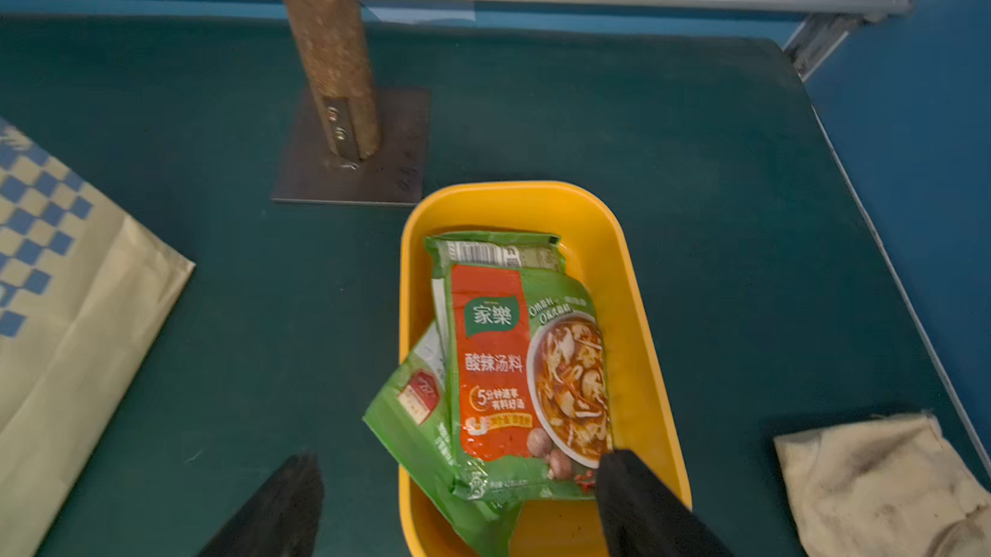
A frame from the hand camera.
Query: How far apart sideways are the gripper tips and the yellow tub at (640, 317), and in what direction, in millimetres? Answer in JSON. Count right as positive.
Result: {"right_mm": 126}
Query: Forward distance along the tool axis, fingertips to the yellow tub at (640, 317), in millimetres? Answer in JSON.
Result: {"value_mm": 164}
